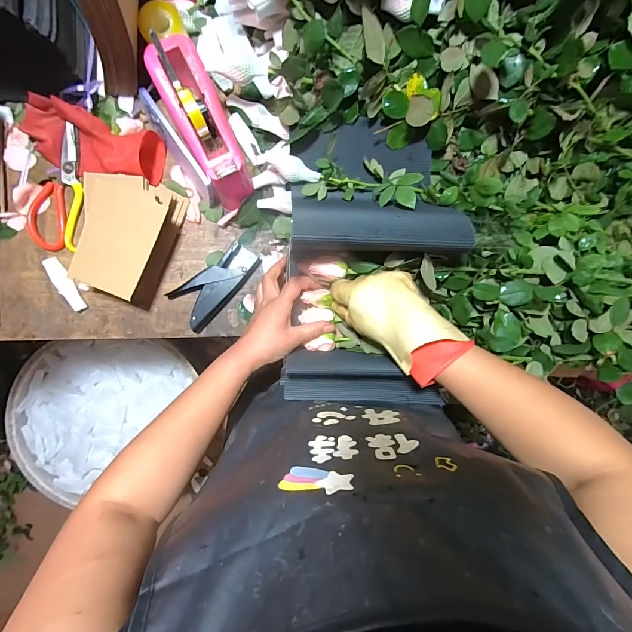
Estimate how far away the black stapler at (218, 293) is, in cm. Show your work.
Edges: (189, 318), (260, 263)
Real size ≈ 14.2 cm
Apparent size = sqrt((260 - 189)^2 + (318 - 263)^2) = 90 px
Focal length ≈ 330 px
Depth = focal length * real size / apparent size = 330 * 14.2 / 90 = 52.1 cm
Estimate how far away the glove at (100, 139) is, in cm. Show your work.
Edges: (20, 122), (164, 173)
Real size ≈ 22.5 cm
Apparent size = sqrt((164 - 20)^2 + (173 - 122)^2) = 153 px
Depth = focal length * real size / apparent size = 330 * 22.5 / 153 = 48.5 cm
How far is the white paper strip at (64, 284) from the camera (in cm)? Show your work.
Edges: (47, 258), (81, 312)
Real size ≈ 9.7 cm
Apparent size = sqrt((81 - 47)^2 + (312 - 258)^2) = 64 px
Depth = focal length * real size / apparent size = 330 * 9.7 / 64 = 50.0 cm
